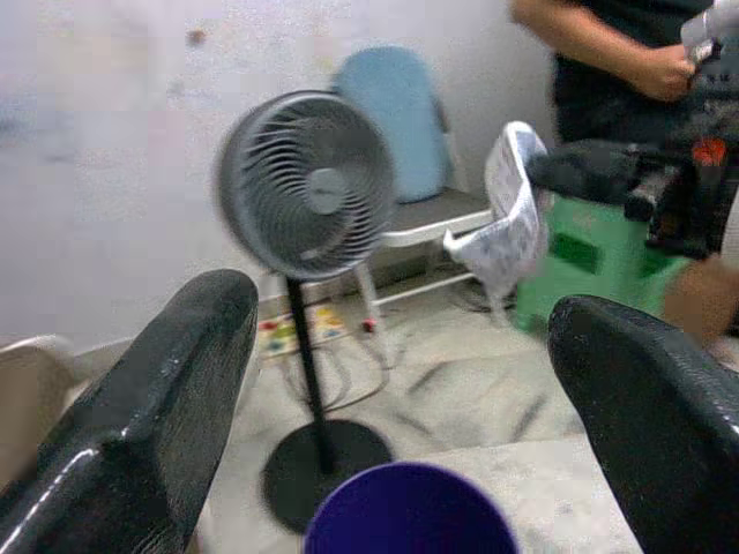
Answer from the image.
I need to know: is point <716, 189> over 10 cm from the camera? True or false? True
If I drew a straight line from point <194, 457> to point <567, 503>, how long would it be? Approx. 103.1 cm
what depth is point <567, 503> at Approx. 91.7 cm
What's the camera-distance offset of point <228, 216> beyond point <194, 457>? Approx. 52.9 cm
